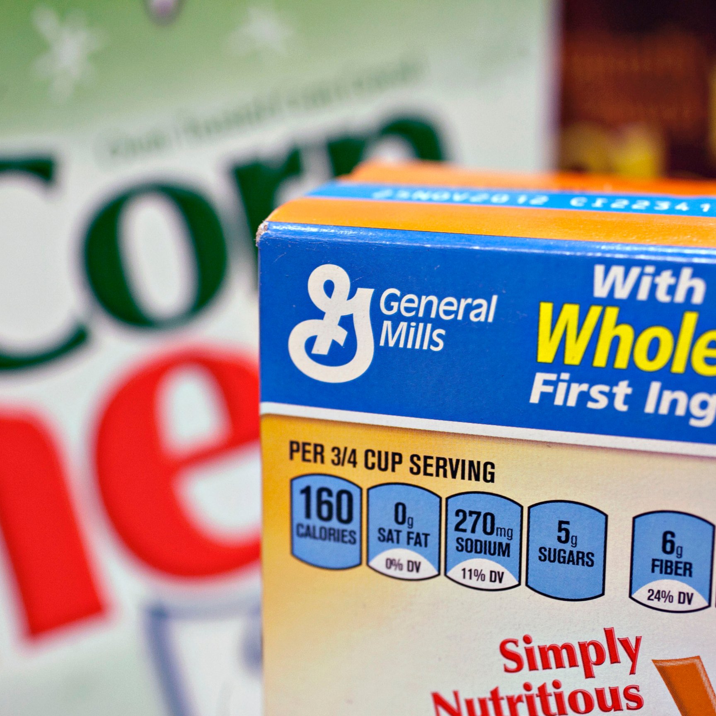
Question: Any idea how wide the nutrition icon at <483, 540> is in centimeters? Number only.
Answer: 1.3

Question: To grasp the general mills logo, what opening width is needed in centimeters? Number only.
Answer: 1.3

Question: From the image, estimate how long the general mills logo really is. Report lengths in centimeters. Number only.
Answer: 1.9

